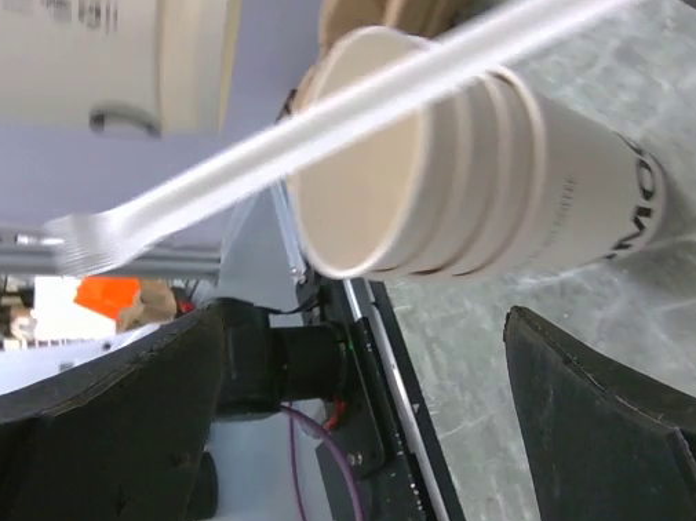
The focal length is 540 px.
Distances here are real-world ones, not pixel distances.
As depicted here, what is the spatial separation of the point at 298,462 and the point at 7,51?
0.494m

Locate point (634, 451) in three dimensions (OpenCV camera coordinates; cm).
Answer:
(3.8, 2.5, 7.0)

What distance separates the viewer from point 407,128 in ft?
0.562

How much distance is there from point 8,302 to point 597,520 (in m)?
2.767

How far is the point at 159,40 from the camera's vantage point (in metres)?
0.125

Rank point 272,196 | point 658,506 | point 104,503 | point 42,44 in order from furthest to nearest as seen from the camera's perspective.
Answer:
point 272,196, point 42,44, point 104,503, point 658,506

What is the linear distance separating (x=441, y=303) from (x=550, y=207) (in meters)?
0.196

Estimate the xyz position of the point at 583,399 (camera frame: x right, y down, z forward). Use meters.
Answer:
(0.039, 0.023, 0.088)

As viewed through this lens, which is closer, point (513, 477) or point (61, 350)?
point (513, 477)

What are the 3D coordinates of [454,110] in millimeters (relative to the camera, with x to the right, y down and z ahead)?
(32, -45, 162)

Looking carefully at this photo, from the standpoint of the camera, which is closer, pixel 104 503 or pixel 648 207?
pixel 104 503

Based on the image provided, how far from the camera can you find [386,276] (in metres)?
0.191

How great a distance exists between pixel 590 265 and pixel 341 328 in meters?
0.244

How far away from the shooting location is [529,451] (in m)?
0.122

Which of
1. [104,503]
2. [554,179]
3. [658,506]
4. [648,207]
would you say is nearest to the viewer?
[658,506]

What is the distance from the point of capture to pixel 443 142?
0.520ft

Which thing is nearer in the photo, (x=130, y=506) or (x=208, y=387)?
(x=130, y=506)

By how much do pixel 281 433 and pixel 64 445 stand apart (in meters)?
0.530

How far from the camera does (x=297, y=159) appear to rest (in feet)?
0.367

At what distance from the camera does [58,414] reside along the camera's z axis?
3.08 inches

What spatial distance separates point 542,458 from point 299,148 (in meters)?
0.083

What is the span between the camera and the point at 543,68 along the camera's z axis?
0.312 meters

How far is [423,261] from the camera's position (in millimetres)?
186
